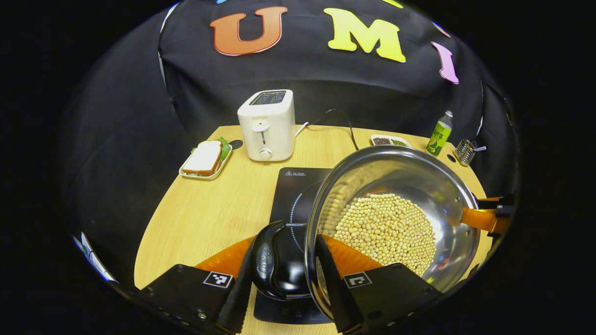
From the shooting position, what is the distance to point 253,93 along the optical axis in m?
0.511

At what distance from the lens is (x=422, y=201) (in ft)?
0.651

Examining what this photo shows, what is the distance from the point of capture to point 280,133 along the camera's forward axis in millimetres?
341

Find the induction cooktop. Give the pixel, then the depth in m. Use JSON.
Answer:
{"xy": [294, 188], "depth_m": 0.284}

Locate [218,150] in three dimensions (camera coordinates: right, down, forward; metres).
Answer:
(-0.207, -0.052, 0.372)

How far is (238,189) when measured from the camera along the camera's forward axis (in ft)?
1.073

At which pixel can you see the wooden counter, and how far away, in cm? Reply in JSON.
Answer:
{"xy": [201, 218], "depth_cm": 26.4}

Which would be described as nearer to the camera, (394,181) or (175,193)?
(394,181)

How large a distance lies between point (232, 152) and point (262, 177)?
6.01 inches

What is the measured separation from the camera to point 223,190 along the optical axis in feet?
1.064

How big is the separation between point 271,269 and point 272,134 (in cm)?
29.9

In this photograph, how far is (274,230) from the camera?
0.131 meters

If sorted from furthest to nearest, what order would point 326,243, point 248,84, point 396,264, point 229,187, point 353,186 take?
point 248,84 > point 229,187 > point 353,186 > point 326,243 > point 396,264

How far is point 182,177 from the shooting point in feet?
1.141

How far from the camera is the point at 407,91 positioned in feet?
1.502

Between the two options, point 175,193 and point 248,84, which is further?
point 248,84

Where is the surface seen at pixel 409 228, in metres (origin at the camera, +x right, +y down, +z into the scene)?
(0.162, 0.097, 0.169)

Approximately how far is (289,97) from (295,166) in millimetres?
200

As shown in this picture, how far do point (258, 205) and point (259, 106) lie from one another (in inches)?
9.49
